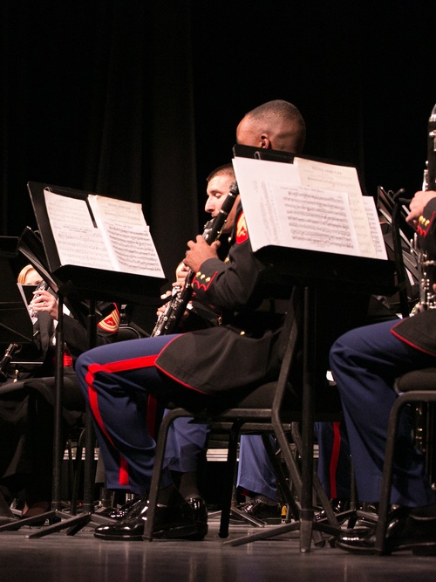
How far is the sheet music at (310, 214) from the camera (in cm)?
467.2
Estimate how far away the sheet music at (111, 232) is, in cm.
623.0
